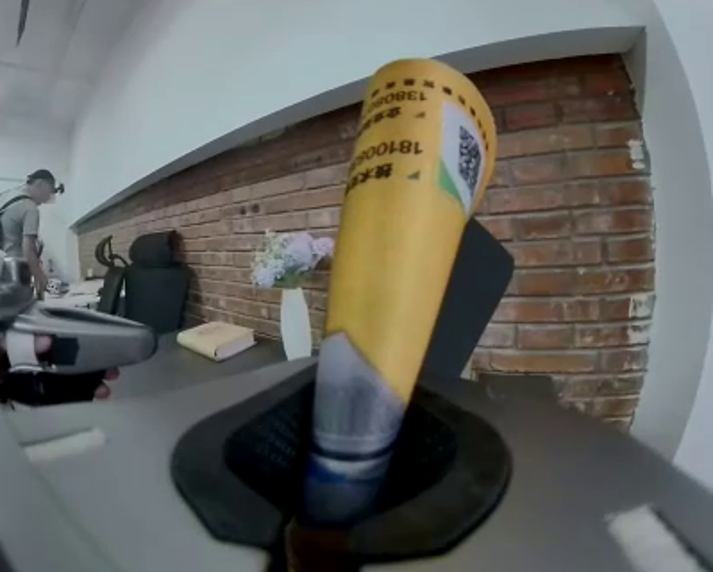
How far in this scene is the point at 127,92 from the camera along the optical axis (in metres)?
1.042

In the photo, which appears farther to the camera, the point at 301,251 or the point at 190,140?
the point at 190,140

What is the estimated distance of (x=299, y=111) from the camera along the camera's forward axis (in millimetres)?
581

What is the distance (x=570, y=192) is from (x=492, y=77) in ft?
0.980

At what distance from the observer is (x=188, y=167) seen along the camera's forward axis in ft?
3.349

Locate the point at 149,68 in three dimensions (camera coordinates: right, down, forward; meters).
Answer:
(-1.076, -1.040, 0.878)

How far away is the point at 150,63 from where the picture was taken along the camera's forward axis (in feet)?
2.835

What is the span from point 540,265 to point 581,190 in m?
0.175

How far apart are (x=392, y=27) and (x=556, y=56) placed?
337 mm

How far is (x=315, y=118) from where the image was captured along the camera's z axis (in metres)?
0.666

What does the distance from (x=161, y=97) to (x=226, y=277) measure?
854 mm

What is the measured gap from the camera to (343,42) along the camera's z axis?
17.15 inches

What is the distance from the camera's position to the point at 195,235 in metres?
1.064

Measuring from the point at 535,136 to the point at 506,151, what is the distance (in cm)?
6.8

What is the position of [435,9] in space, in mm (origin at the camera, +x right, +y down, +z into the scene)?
(156, -513, 336)

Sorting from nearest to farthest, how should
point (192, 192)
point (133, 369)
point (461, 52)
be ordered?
point (461, 52)
point (133, 369)
point (192, 192)

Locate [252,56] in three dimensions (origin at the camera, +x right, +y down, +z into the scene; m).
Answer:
(-0.300, -0.631, 0.557)

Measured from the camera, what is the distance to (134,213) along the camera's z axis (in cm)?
144.2

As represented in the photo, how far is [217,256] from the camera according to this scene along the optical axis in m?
1.003

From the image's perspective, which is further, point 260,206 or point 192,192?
point 192,192

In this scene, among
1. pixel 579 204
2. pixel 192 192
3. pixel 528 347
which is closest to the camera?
pixel 579 204

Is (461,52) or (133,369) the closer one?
(461,52)

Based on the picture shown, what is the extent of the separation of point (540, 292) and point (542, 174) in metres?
0.243
